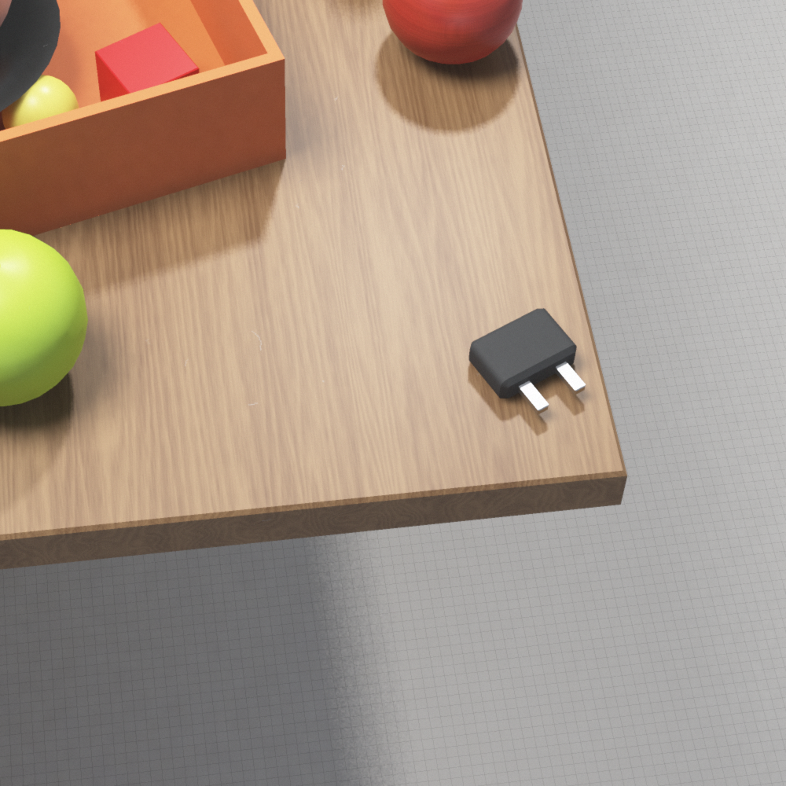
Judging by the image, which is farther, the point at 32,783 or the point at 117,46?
the point at 32,783

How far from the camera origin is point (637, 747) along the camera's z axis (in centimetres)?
188.3

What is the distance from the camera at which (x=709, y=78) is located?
2360 mm

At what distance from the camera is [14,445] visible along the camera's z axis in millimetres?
995

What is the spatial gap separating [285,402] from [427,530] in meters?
1.003

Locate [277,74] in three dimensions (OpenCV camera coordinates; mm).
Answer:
(-58, -160, 1049)

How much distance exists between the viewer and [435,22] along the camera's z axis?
3.606 feet

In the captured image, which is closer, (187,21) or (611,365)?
(187,21)

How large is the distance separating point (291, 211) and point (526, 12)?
1.387 meters

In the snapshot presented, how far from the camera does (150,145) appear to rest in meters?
1.052

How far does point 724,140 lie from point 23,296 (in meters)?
1.473

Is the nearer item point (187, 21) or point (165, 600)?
point (187, 21)

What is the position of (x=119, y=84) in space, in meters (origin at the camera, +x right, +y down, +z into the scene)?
(-0.141, -0.159, 1.076)

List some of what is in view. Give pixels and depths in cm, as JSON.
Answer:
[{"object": "plug", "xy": [526, 358], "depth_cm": 101.5}]

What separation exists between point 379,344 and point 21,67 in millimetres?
240

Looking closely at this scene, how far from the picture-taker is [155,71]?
107.9 cm

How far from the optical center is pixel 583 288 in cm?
218.1

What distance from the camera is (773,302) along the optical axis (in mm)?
2180
